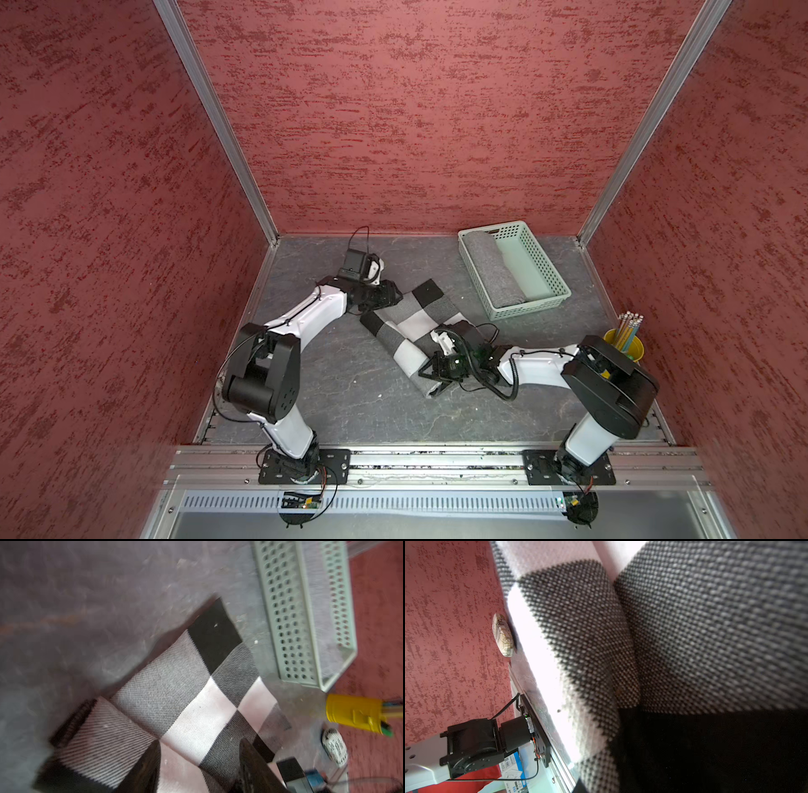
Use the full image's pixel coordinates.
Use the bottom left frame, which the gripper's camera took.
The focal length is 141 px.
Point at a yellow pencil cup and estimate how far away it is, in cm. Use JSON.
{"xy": [353, 713], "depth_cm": 42.1}
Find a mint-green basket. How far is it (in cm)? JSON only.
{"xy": [283, 616], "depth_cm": 28.7}
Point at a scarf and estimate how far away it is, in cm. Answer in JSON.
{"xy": [185, 704], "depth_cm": 20.1}
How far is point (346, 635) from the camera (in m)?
0.401
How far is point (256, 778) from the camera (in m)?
0.068
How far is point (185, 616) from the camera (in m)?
0.210
